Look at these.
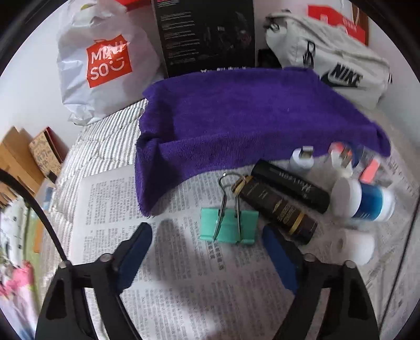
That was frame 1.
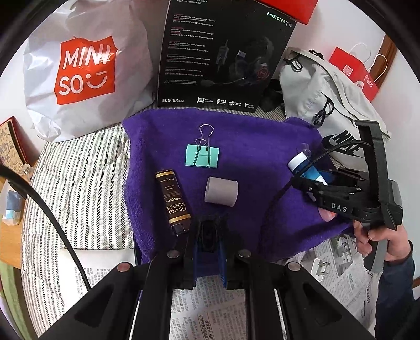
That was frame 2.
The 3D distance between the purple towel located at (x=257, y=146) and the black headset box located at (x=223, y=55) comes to 0.166 m.
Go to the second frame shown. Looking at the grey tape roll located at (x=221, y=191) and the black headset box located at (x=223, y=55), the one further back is the black headset box.
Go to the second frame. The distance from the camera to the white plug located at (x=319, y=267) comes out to 0.165 m.
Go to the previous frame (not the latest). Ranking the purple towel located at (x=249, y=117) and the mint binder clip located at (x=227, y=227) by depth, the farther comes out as the purple towel.
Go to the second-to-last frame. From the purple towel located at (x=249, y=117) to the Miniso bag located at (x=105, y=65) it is 0.256 m.
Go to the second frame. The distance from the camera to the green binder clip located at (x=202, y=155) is 0.202 m.
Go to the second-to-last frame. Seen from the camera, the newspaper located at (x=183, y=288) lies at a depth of 0.097 m.
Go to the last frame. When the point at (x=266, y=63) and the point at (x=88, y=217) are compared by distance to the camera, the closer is the point at (x=88, y=217).
